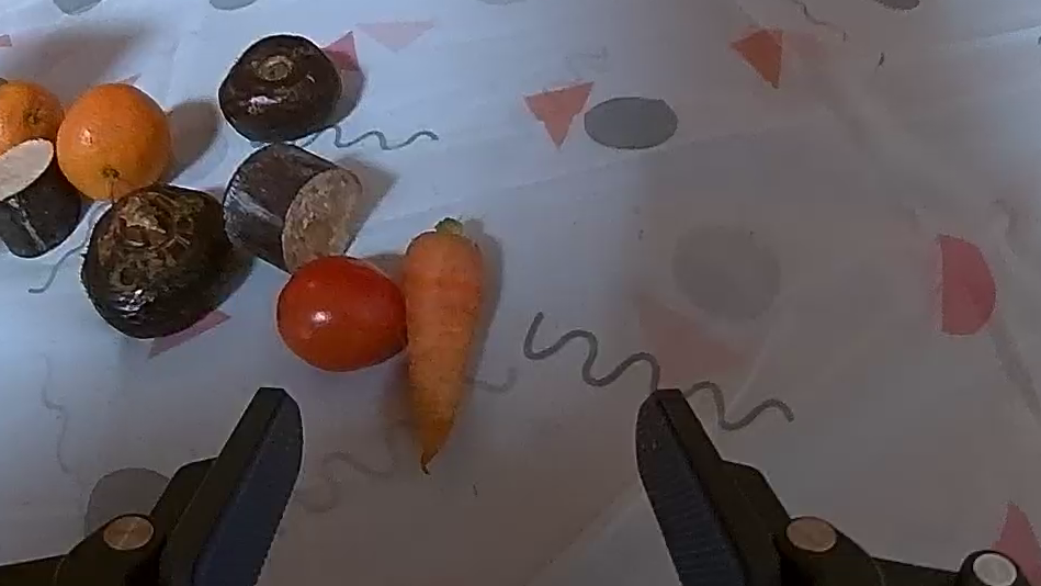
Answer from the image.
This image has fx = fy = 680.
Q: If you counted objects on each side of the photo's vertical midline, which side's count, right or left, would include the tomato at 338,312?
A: left
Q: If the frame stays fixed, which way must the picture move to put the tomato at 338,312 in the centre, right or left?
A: right
